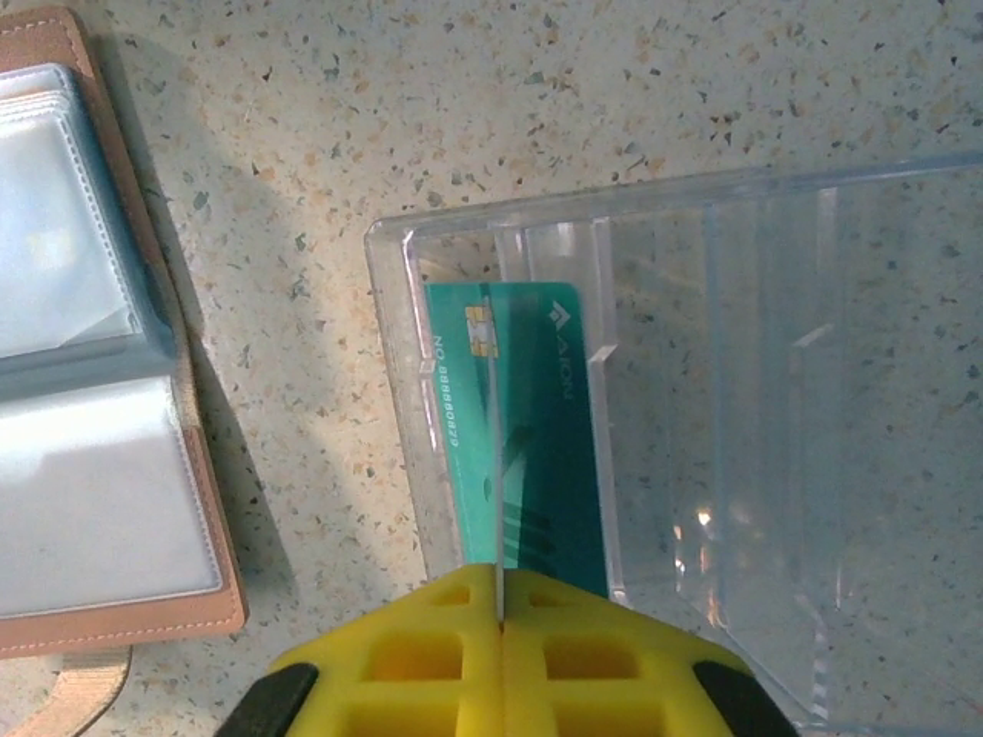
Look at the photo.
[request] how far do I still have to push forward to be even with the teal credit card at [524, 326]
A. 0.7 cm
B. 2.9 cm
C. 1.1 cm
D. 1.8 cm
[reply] B
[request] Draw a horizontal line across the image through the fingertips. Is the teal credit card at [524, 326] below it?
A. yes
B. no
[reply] B
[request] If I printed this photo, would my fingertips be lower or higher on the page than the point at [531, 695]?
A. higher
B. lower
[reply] A
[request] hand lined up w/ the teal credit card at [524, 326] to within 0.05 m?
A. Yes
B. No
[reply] A
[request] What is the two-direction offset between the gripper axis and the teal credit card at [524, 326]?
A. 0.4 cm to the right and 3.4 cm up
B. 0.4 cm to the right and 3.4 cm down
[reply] A
